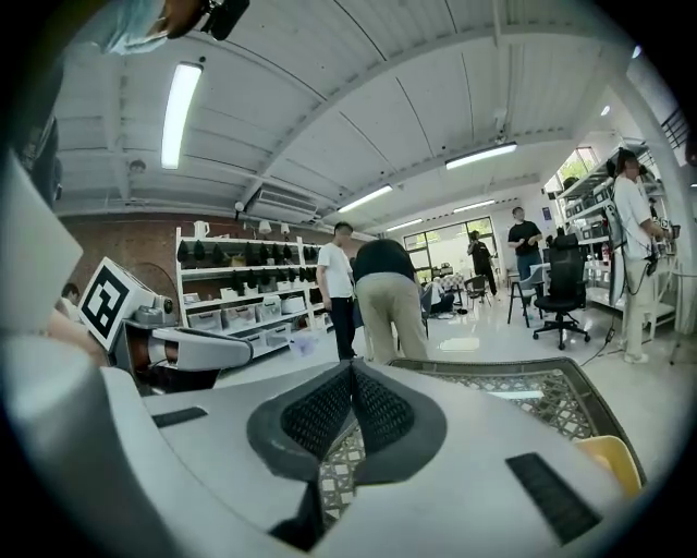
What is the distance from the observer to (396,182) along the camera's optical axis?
110.43 inches

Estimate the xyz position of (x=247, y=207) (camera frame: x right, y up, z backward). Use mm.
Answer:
(-1970, 1357, -2651)

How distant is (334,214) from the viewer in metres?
3.999

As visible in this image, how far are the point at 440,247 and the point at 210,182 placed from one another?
20.343 ft

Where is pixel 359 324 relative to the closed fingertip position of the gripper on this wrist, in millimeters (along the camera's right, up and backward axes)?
(98, -464, -1739)

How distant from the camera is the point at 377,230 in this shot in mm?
5122

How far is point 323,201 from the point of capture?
3228 mm

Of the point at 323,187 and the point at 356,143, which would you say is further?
the point at 323,187

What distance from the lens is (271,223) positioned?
3.078m

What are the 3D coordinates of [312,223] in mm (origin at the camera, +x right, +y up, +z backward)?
(-975, 1350, -3818)

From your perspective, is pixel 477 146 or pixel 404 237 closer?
pixel 477 146

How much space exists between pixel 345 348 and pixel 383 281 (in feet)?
3.328

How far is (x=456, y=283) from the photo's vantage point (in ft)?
10.922

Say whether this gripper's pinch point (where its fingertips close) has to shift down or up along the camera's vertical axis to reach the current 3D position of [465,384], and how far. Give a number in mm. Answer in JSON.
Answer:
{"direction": "down", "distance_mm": 248}

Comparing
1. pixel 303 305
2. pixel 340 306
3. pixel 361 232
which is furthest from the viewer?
pixel 361 232

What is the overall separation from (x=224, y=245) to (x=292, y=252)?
46.65 inches

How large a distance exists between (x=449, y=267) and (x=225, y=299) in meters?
5.875

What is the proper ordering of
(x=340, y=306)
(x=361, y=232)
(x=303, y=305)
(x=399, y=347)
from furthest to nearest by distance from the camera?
(x=361, y=232) → (x=303, y=305) → (x=399, y=347) → (x=340, y=306)

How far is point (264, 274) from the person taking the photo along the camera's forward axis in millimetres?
2338

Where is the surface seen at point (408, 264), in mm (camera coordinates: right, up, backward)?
(393, 104, -1094)

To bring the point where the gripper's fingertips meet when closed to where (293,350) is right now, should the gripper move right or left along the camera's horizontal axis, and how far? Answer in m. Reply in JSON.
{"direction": "left", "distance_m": 0.899}

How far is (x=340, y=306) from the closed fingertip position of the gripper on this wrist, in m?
1.603

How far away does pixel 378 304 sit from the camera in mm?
1065

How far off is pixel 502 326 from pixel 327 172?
3.651 m

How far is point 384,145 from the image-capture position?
2.029m

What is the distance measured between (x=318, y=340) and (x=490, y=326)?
2.834 metres

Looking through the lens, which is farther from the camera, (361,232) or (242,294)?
(361,232)
